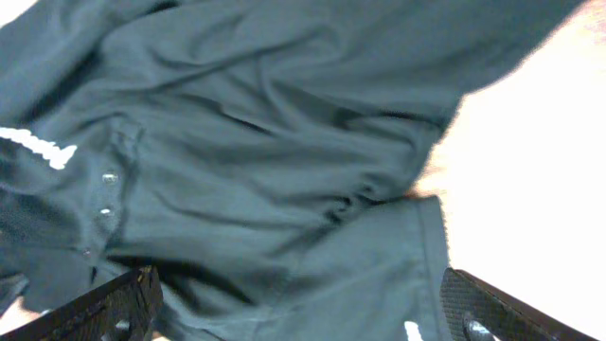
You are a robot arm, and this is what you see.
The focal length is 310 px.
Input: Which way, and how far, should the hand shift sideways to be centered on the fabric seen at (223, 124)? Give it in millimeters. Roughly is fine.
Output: 59 left
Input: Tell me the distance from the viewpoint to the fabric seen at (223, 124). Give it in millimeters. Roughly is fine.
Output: 233
